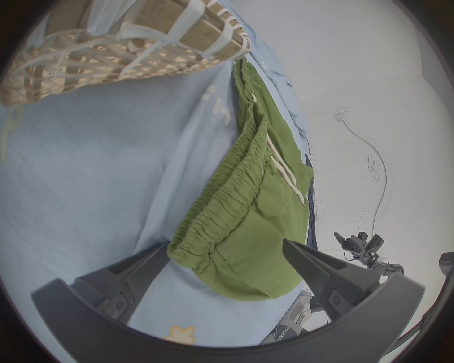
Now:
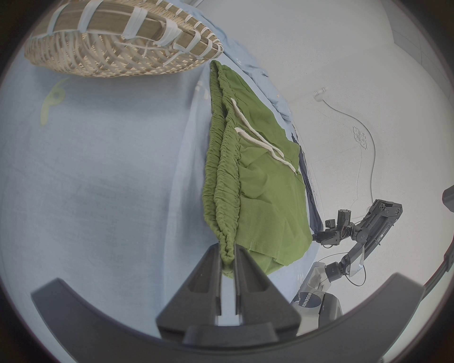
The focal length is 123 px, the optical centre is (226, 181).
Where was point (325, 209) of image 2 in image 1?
[324, 234]
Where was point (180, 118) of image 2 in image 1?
[170, 147]
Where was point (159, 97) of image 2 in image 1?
[142, 111]
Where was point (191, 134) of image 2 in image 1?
[181, 173]
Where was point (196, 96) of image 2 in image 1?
[202, 108]
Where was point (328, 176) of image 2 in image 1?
[333, 201]
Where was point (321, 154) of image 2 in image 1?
[331, 177]
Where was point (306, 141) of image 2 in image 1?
[318, 160]
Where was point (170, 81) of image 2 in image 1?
[167, 84]
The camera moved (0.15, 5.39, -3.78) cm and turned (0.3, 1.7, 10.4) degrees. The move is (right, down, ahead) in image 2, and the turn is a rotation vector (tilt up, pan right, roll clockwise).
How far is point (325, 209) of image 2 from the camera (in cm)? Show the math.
In image 1: (324, 234)
Lens distortion: too large to triangulate
Depth ~ 80.3 cm
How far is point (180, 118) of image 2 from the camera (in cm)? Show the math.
In image 1: (170, 147)
Lens distortion: too large to triangulate
Depth ~ 12.5 cm
